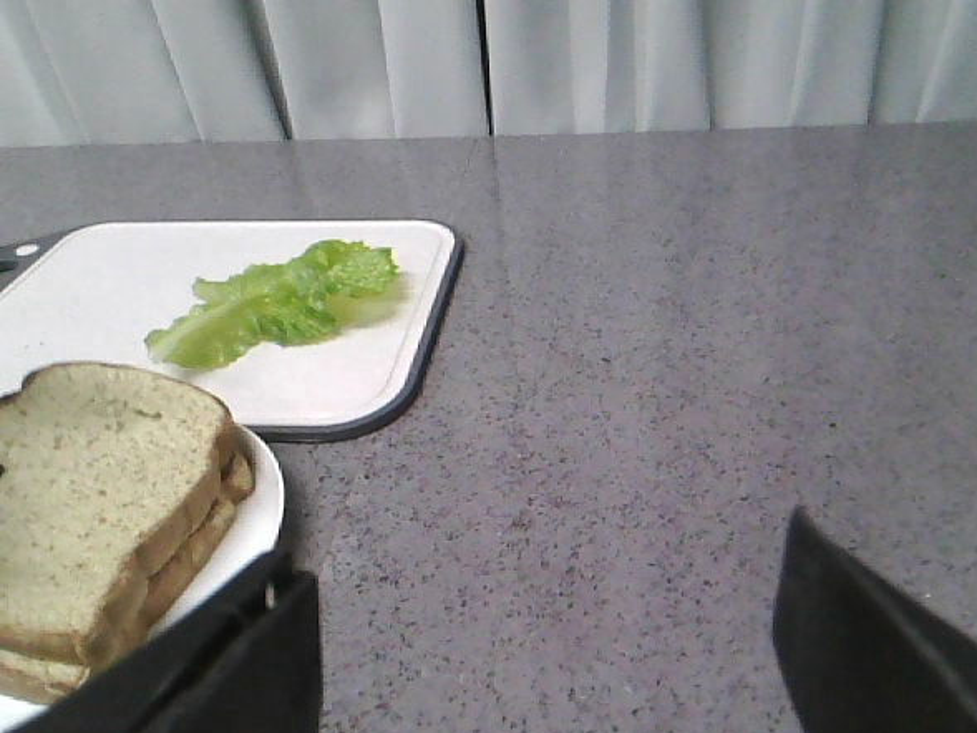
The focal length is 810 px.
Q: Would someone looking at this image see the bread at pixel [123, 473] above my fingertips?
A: yes
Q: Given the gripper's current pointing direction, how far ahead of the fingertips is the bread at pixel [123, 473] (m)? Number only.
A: 0.213
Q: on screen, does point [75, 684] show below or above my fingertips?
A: below
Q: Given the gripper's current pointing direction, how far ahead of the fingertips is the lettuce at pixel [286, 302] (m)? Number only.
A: 0.383
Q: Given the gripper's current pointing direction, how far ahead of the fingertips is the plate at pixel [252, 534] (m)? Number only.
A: 0.214
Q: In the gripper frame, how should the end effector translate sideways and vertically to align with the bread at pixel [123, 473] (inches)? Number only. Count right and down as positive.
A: -6.9, 3.5
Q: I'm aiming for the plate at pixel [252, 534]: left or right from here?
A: left
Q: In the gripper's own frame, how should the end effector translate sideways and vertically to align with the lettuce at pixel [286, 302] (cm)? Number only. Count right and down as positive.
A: -15.2, 6.0
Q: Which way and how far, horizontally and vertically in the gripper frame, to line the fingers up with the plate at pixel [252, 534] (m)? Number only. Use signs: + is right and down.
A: -0.124, 0.120
